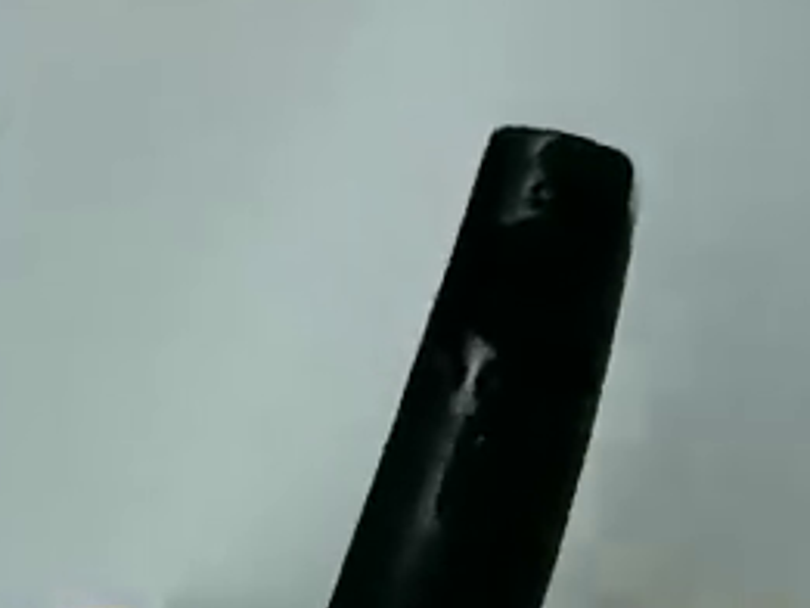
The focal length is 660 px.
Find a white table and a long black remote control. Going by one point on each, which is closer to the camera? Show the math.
White table: pixel (131, 122), depth ≈ 19.6 cm
Long black remote control: pixel (476, 448), depth ≈ 13.3 cm
Compare the depths: 13.3 < 19.6
Closer to the camera: long black remote control
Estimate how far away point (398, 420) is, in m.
0.14
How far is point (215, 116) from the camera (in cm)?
19.2
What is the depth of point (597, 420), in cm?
14.4
